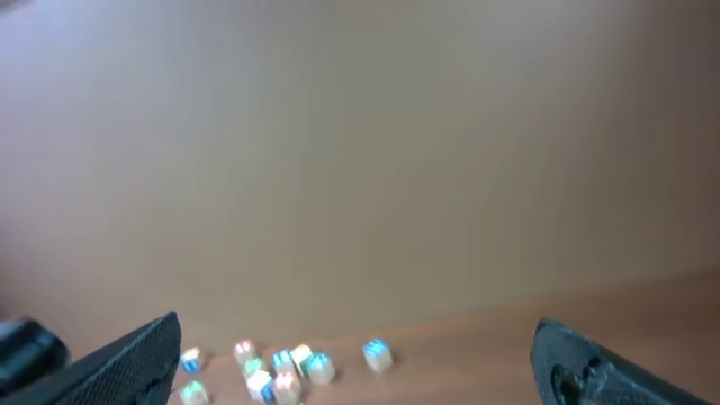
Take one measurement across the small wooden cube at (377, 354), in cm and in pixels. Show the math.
Real span ~ 4.7 cm
Endpoints: (372, 341), (384, 370)
Apparent span = sqrt((384 - 372)**2 + (370 - 341)**2) = 31 px
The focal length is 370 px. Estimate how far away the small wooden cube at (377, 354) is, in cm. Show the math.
Depth = focal length * real span / apparent span = 370 * 4.7 / 31 = 56.1 cm
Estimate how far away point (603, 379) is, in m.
0.068
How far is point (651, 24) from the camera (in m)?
0.511
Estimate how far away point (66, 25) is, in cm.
65.1
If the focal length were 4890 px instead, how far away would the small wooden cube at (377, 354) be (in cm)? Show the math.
Depth = focal length * real span / apparent span = 4890 * 4.7 / 31 = 741.4 cm
